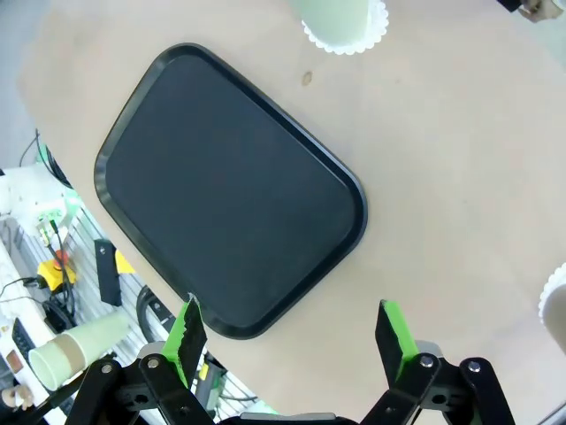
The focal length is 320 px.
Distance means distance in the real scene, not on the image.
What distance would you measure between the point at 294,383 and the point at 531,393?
0.346 metres

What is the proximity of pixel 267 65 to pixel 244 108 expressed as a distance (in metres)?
0.057

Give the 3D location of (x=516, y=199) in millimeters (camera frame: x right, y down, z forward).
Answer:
(253, -26, 287)

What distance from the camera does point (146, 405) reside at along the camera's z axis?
0.088 m

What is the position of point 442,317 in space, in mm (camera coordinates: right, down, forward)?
(182, 108, 330)

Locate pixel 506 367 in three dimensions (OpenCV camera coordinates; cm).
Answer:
(28.5, 18.5, 31.5)

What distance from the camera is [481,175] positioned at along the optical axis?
295 millimetres

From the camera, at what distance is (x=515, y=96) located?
0.268 metres

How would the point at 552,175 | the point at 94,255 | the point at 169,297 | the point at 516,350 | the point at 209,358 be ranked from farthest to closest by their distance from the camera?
the point at 94,255 > the point at 209,358 > the point at 169,297 > the point at 516,350 > the point at 552,175

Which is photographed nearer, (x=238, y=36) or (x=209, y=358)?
(x=238, y=36)

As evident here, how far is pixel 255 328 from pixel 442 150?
0.302 meters

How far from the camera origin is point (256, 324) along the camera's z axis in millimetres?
388

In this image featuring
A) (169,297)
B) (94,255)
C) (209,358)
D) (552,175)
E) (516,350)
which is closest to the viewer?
(552,175)

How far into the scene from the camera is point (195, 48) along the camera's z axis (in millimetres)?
346

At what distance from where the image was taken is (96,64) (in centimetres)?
40.3

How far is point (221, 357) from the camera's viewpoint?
41.9 cm

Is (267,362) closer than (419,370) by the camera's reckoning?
No

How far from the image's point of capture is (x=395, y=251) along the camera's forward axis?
0.334m

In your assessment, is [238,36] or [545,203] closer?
[545,203]

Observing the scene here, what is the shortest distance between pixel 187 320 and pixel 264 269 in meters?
0.257

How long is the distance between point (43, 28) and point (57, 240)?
1.599 ft

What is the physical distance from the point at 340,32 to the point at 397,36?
0.063 m

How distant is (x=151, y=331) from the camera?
2.078 ft
